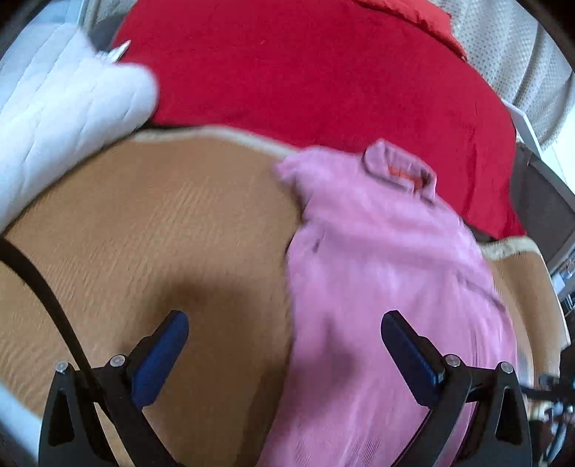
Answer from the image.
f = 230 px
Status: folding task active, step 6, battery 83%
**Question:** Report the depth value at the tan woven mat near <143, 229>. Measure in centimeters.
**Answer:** 17.9 cm

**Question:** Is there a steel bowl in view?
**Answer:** No, there is no steel bowl in view.

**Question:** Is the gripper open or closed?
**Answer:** It's open.

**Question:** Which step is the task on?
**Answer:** Step 6

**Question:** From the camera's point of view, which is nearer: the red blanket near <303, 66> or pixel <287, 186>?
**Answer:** pixel <287, 186>

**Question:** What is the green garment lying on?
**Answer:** The garment is pink, and it's on a tan surface.

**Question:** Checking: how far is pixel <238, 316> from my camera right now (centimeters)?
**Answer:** 15.6 cm

